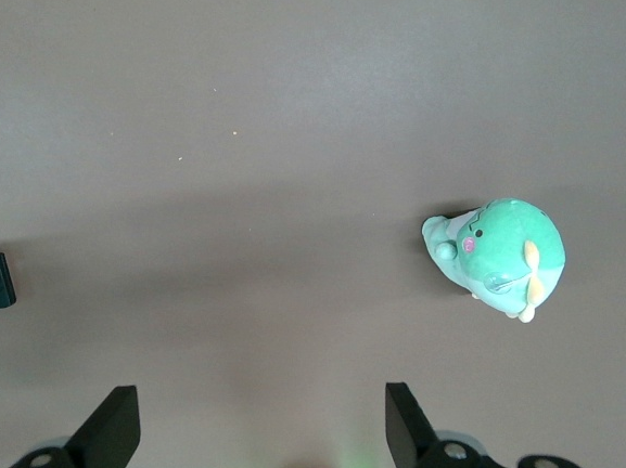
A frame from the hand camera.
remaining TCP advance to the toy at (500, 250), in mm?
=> 255 millimetres in the pointing direction.
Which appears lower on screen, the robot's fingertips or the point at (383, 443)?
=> The point at (383, 443) is lower in the shot.
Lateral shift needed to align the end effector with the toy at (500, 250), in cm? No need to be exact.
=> I'd say 22 centimetres to the right.
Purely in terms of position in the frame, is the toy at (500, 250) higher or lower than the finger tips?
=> The toy at (500, 250) is higher in the frame.
